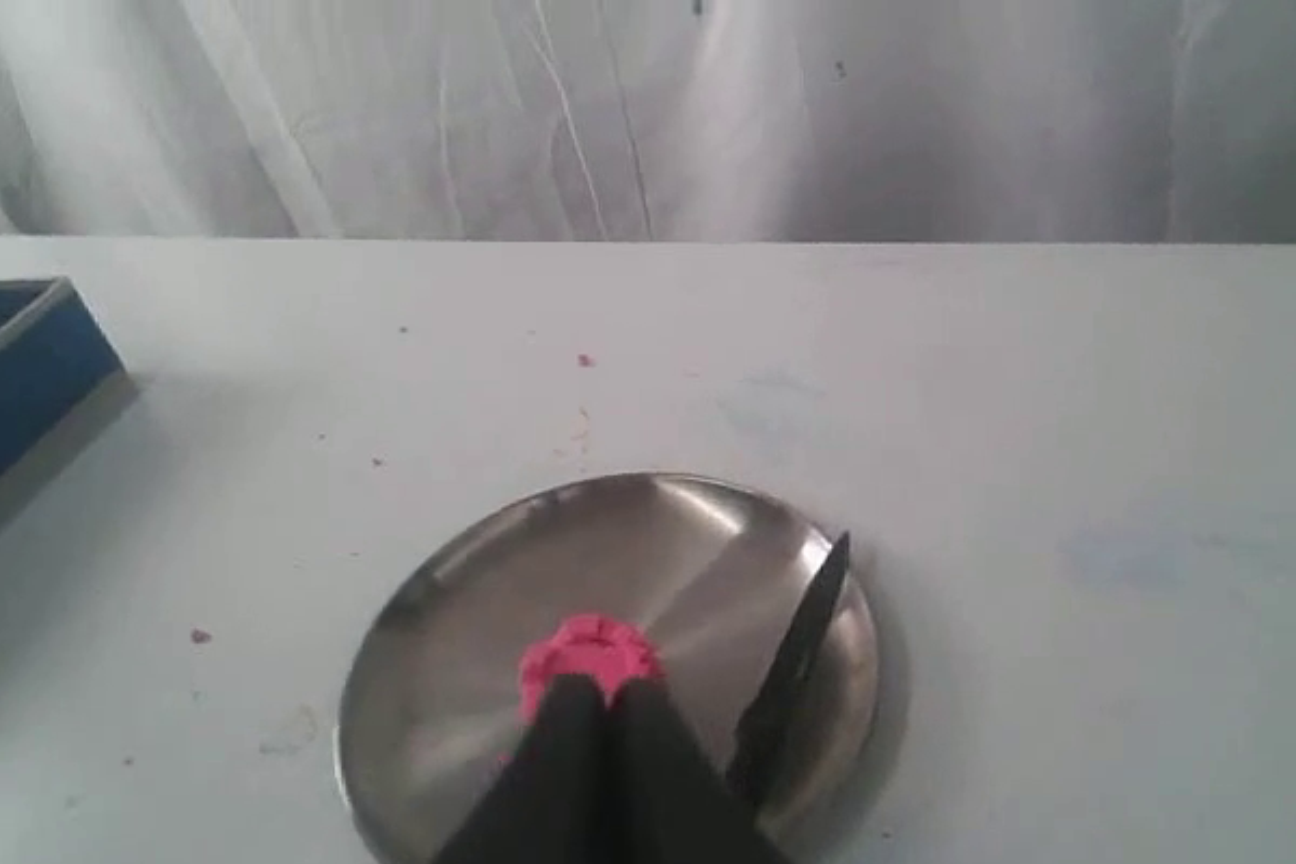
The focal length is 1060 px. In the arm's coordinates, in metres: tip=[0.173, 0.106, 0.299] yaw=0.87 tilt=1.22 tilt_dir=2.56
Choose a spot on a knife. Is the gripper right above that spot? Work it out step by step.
Knife: pixel (793, 659)
Where the gripper would land: below the picture
Offset right in the picture ≈ 0.007 m
Offset up in the picture ≈ 0.253 m
Picture right, in the arm's axes = (cos(yaw), sin(yaw)) = (cos(0.87), sin(0.87)) = (0.645, 0.764)
Picture up, in the arm's axes = (-sin(yaw), cos(yaw)) = (-0.764, 0.645)
Move = offset right * picture right + offset up * picture up = 0.007 * (0.645, 0.764) + 0.253 * (-0.764, 0.645) = (-0.189, 0.169) m
Target = tip + move = (0.173, 0.106) + (-0.189, 0.169) = (-0.016, 0.275) m
Length of the move = sqrt((-0.189)^2 + 0.169^2) = 0.254 m
Lined up (within 0.02 m)? 0.254 >= 0.02, so no
